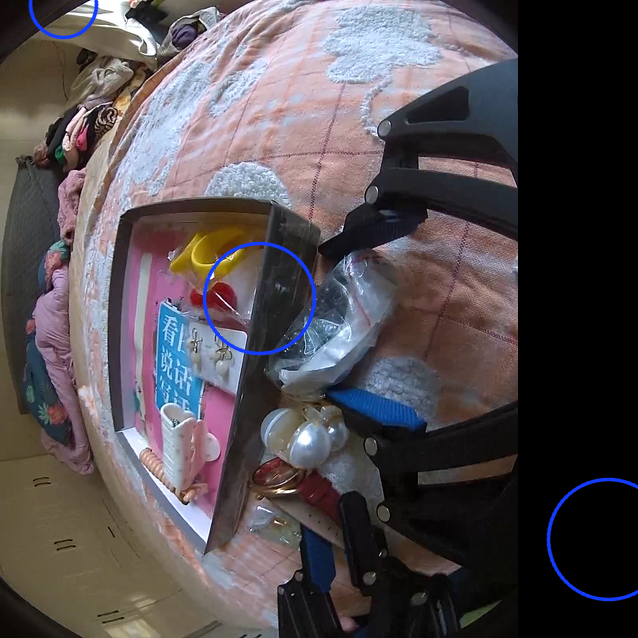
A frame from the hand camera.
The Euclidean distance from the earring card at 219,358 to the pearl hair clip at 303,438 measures 7.5 centimetres.
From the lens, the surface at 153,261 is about 23.6 centimetres away.
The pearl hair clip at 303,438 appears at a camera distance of 9.5 centimetres.
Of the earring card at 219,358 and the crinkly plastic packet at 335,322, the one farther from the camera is the earring card.
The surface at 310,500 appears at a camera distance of 9.6 centimetres.
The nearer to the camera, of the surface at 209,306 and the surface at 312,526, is the surface at 312,526.
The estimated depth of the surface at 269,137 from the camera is 12.5 centimetres.
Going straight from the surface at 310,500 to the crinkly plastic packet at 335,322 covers 8.9 centimetres.
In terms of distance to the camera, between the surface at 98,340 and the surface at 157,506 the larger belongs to the surface at 98,340.
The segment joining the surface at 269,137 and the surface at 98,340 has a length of 50.8 centimetres.
